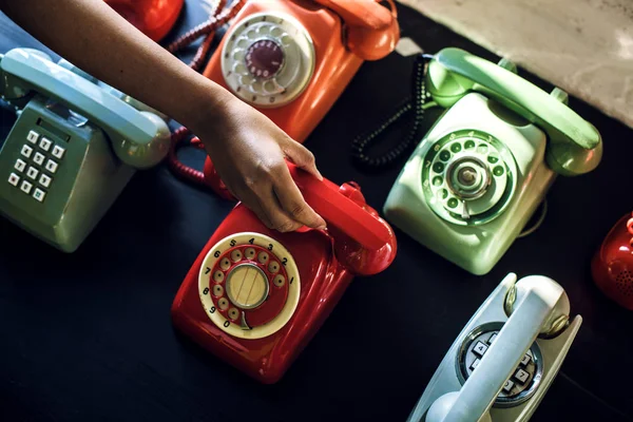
Question: Tell me how far it is between the mint green rotary phone at (x=486, y=159) and the black coiled telephone cord at (x=399, y=114). I need it in cm.
Answer: 12.5 cm

Question: distance from camera to the black coiled telephone cord at (x=399, y=114) (cm)?
Answer: 105.4 cm

Question: Please report the distance between the lens and the mint green rotary phone at (x=486, y=159). I need it in cm.
Answer: 98.3 cm

Question: How much distance lies between the surface at (x=108, y=184) and the surface at (x=618, y=170), point to point (cm)?
Answer: 57.3 cm

Question: So how far away from us is the surface at (x=620, y=128) in this picture (cm)?
Answer: 106.0 cm

Question: Calculate the distance from the surface at (x=620, y=128) to the surface at (x=601, y=299). I need it in cm.
Answer: 20.1 cm

Question: Is it more than 170 cm from the camera to the surface at (x=601, y=299)?
Answer: no

